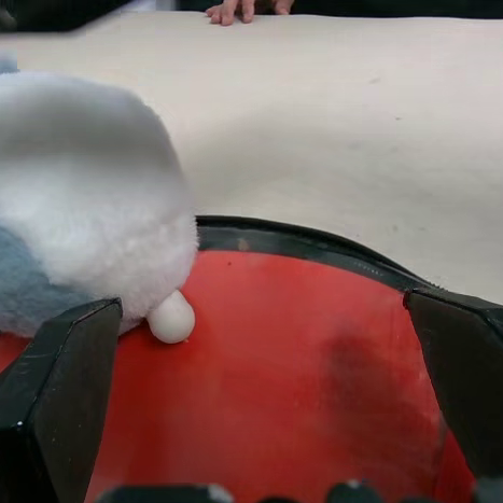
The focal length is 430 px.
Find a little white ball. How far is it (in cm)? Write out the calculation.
Location: (171, 318)
Edges: (155, 335), (191, 306)
Size in the image = √((191 − 155)² + (335 − 306)²) = 46 px
True size ≈ 1.4 cm
Distance = focal length × true size ÷ size in the image = 430 × 1.4 ÷ 46 = 13.1 cm
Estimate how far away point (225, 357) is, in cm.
12.9
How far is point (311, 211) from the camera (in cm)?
20.6
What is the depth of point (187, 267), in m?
0.134
